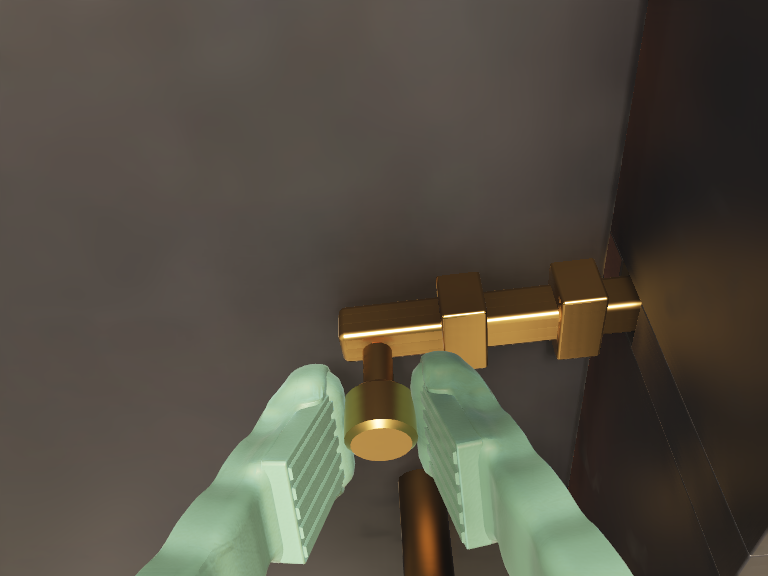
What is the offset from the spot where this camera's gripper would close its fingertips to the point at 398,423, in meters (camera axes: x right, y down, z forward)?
(0.004, -0.001, -0.018)

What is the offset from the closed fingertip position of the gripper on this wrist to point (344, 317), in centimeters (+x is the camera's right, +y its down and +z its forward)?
(-1.0, -2.5, 0.9)

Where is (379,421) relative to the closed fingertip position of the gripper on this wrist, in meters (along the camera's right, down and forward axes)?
(-0.001, -0.002, -0.018)

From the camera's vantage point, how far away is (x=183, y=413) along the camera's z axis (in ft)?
0.729

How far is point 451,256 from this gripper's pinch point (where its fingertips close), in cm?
4.5

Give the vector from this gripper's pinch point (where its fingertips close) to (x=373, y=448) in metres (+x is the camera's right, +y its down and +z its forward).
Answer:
(-0.002, 0.006, -0.012)

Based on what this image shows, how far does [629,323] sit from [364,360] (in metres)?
0.072

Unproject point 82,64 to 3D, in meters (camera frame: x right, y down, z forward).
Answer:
(-0.061, -0.045, 0.134)

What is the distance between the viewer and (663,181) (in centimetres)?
14.5

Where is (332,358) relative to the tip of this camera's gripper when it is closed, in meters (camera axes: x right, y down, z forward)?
(-0.015, -0.012, 0.031)

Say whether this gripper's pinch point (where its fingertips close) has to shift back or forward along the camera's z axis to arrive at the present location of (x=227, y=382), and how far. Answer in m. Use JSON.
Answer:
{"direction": "forward", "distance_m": 0.037}

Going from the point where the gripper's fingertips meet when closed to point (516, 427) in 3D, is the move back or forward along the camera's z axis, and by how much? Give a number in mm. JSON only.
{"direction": "back", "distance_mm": 36}

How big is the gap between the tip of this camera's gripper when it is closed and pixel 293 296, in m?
0.041

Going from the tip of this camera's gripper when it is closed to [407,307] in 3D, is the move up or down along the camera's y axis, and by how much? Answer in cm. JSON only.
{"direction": "up", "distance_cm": 2.8}

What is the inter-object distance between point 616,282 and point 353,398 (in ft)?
0.255

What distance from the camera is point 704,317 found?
0.434 ft

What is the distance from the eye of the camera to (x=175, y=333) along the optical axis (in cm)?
19.3

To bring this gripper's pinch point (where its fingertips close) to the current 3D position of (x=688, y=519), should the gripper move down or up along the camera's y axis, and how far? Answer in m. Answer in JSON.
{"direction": "down", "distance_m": 0.020}

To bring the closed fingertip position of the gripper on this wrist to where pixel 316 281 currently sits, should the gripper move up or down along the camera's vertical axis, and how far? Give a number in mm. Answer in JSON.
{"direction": "up", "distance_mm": 35}
